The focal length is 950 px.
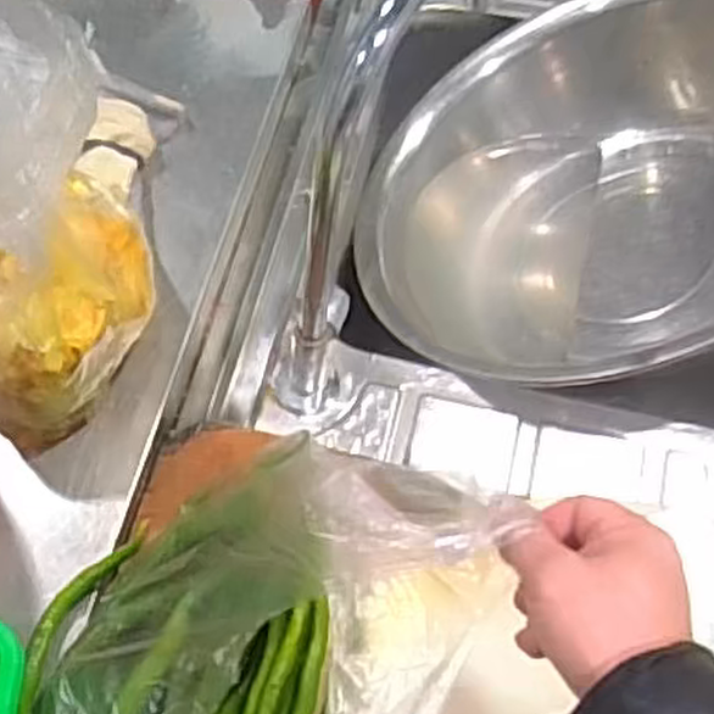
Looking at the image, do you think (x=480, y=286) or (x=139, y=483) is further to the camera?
(x=480, y=286)

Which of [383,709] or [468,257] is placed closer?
[383,709]

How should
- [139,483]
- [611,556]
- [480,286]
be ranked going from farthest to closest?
[480,286], [139,483], [611,556]

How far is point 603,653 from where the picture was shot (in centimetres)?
38.5

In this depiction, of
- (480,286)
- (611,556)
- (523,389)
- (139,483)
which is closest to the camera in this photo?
(611,556)

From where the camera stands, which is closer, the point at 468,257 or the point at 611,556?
the point at 611,556

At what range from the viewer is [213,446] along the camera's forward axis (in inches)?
26.17

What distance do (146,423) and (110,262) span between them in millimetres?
116

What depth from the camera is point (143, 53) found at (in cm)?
81.3

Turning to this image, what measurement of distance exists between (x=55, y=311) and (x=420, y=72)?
1.918ft

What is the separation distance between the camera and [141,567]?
557 millimetres

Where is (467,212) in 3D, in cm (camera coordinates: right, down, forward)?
(9.9, -13.3, 94.1)

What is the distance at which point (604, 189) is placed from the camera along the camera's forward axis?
94.4cm

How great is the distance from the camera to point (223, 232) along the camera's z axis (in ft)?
2.411

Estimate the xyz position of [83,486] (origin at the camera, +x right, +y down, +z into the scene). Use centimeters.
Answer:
(-18.4, 8.8, 61.9)

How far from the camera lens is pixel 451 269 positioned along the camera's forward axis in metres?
0.929

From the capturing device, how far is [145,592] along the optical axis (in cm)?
54.0

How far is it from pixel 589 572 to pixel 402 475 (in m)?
0.105

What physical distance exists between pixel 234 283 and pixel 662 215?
39.4 centimetres

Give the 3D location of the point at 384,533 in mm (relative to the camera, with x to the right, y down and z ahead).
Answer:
(12, 82, 443)

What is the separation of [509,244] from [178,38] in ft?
1.177

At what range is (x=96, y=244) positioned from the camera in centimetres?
59.9

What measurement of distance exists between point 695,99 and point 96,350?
0.552 metres
